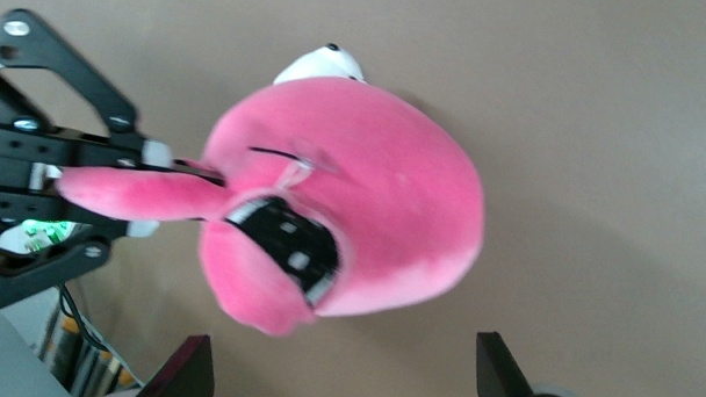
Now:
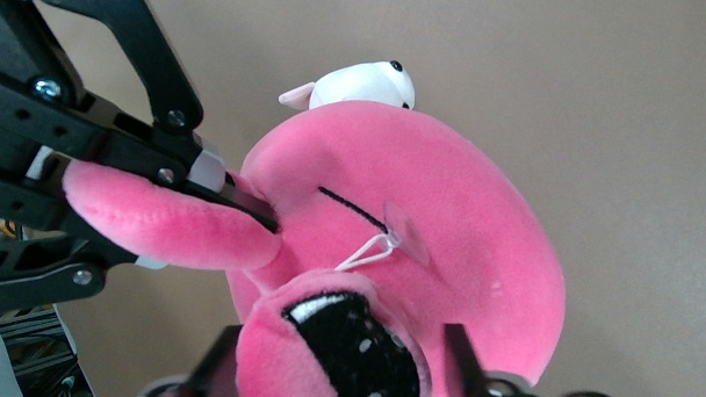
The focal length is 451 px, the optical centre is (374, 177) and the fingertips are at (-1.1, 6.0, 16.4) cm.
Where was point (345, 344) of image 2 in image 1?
[270, 227]
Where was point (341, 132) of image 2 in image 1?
[263, 106]
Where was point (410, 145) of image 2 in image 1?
[314, 99]
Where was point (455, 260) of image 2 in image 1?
[361, 166]
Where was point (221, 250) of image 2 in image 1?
[178, 200]
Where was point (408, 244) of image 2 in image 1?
[320, 164]
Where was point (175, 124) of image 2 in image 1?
[119, 124]
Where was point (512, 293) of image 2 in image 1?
[420, 180]
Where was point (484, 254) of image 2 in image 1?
[384, 156]
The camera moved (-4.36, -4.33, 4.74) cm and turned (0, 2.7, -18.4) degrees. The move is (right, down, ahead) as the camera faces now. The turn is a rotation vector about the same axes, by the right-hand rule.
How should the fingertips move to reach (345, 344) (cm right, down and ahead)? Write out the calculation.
In image 1: (270, 227)
Lens distortion: small
Corrected for the turn = (270, 227) rotated by (0, -2.7, 18.4) degrees = (237, 188)
Parallax in y = 188 - 344 = -156 px
Pixels from centre = 188 - 177 = 11 px
Depth = (focal length * move down - pixels from centre * move ahead) / parallax = (451 * (-4.33) - 11 * 4.74) / (-156) = (-1952.83 - 52.14) / (-156) = -2004.97 / (-156) = 12.9 cm
Right of the camera = (x - centre x) * depth / focal length = (345 - 374) * 12.9 / 451 = -0.8 cm
Down from the camera = (y - centre y) * depth / focal length = (344 - 177) * 12.9 / 451 = 4.8 cm
From the fingertips = (right, down, depth) - fingertips = (-0.8, 4.8, 12.9) - (-1.1, 6.0, 16.4) = (0.3, -1.2, -3.5) cm
If I closed now, would that point be between the fingertips? maybe
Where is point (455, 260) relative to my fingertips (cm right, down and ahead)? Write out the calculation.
In image 1: (361, 166)
Lens distortion: small
Corrected for the turn = (361, 166) rotated by (0, -2.7, 18.4) degrees = (344, 159)
Parallax in x = 344 - 455 = -111 px
Pixels from centre = 344 - 374 = -30 px
Depth = (focal length * move right - pixels from centre * move ahead) / parallax = (451 * (-4.36) - (-30) * 4.74) / (-111) = (-1966.36 - (-142.2)) / (-111) = -1824.16 / (-111) = 16.4 cm
Right of the camera = (x - centre x) * depth / focal length = (455 - 374) * 16.4 / 451 = 2.9 cm
Down from the camera = (y - centre y) * depth / focal length = (260 - 177) * 16.4 / 451 = 3.0 cm
From the fingertips = (right, down, depth) - fingertips = (2.9, 3.0, 16.4) - (-1.1, 6.0, 16.4) = (4.0, -3.0, 0.0) cm
If I closed now, would that point be between the fingertips? no
